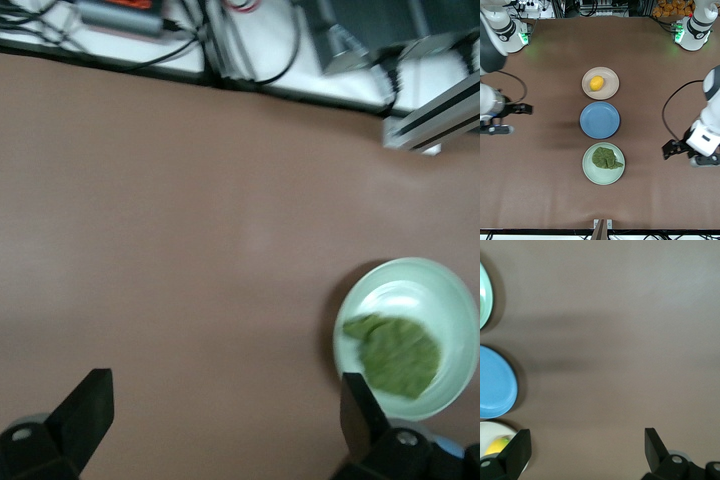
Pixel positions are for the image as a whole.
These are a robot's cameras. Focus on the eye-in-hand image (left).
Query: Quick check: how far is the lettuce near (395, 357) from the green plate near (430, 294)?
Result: ~9.7 cm.
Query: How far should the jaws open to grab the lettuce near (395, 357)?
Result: ~9.8 cm.
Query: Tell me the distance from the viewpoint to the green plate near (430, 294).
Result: ~50.3 cm.
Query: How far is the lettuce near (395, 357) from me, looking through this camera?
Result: ~47.5 cm.
